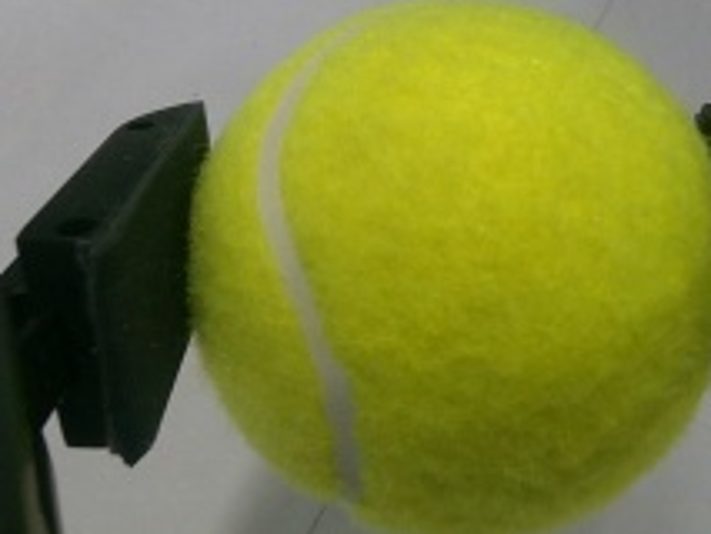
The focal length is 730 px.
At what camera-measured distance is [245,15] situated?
0.212 meters

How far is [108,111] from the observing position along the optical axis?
0.636ft

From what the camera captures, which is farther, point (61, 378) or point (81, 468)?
point (81, 468)

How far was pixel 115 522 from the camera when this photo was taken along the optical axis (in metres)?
0.156

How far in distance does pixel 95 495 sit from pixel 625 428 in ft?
0.383

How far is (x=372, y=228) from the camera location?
0.079m

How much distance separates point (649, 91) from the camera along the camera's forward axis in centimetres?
8.8

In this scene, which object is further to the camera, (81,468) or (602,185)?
(81,468)

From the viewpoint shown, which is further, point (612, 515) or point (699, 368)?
point (612, 515)

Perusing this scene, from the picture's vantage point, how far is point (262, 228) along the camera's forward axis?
0.085 metres

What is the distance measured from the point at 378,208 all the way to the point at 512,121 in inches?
0.70

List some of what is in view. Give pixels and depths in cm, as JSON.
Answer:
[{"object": "ball", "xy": [455, 268], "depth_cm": 7.6}]

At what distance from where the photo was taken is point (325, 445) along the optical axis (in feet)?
0.281

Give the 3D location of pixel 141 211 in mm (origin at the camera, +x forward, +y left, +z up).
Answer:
(86, 25, 7)

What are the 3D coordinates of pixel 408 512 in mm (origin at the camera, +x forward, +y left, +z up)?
(86, -6, -28)

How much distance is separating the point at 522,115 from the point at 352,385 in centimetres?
3.6

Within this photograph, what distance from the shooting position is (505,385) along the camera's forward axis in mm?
77

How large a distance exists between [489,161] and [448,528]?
43mm
